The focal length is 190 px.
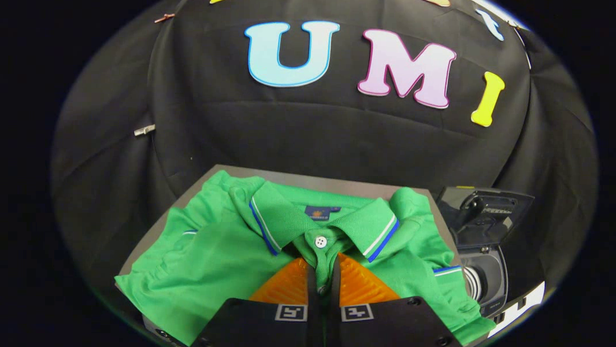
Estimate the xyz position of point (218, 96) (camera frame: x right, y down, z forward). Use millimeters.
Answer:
(-351, -340, 616)

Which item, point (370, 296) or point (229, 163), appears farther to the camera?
point (229, 163)

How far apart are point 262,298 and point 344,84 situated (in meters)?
0.69

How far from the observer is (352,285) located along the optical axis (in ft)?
0.29

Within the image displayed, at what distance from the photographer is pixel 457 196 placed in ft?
0.89

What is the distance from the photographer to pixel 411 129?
2.121 ft

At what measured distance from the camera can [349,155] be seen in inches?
29.48

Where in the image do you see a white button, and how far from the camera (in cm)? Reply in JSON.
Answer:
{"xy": [321, 242], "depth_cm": 13.7}

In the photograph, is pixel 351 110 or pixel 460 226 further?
pixel 351 110

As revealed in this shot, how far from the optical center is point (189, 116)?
2.193ft

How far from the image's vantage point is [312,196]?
21.8cm

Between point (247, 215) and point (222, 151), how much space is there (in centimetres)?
69.6

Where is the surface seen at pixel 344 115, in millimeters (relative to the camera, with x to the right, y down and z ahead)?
(128, -245, 656)

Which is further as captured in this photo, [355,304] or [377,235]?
[377,235]

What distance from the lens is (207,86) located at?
58.7 centimetres

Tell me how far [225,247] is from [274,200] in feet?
0.24

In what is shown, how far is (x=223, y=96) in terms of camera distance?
61.7 cm

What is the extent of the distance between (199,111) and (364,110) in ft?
2.16

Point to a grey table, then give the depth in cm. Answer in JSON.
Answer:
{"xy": [322, 186], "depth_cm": 28.5}
